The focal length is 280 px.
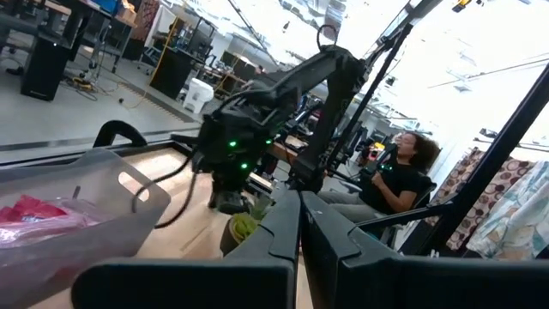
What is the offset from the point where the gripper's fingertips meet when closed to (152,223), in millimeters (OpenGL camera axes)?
(-162, -63, -229)

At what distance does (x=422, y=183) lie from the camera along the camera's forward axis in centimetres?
208.3

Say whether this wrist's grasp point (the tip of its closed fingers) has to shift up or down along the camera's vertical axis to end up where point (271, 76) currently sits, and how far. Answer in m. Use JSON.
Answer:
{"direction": "up", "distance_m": 0.155}

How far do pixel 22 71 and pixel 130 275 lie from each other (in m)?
4.132

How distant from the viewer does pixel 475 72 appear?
408.6 cm

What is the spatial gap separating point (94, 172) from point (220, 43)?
5.241 m

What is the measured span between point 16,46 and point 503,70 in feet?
19.735

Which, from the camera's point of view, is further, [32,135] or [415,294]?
[32,135]

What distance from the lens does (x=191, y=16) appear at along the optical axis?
5.051m

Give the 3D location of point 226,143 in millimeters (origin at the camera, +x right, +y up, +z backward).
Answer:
(-73, 19, -411)

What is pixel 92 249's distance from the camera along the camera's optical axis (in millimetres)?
269

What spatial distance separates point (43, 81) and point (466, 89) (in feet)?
17.849

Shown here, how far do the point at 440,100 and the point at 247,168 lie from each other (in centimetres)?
497.3

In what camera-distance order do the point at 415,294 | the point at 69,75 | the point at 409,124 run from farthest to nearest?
1. the point at 409,124
2. the point at 69,75
3. the point at 415,294

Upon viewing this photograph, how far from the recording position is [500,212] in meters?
2.687

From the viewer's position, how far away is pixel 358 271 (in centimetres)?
5.4

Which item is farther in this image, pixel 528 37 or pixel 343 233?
pixel 528 37

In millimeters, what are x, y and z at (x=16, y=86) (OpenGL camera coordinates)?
(-2552, 693, -2703)

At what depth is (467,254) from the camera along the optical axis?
2819 millimetres

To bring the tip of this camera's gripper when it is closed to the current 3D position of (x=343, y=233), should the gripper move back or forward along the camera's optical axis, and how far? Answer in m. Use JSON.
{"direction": "back", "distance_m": 0.039}

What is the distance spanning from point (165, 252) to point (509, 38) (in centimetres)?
443.1

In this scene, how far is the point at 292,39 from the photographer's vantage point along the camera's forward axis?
16.507 ft

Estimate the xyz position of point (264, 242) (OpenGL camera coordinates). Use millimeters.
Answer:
(-3, -20, -65)

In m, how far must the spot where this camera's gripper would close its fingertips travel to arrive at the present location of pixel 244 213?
0.339

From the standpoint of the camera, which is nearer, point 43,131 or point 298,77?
point 298,77

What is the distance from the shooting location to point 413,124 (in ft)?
15.485

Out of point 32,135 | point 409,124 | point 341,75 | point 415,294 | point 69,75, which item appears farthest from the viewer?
point 409,124
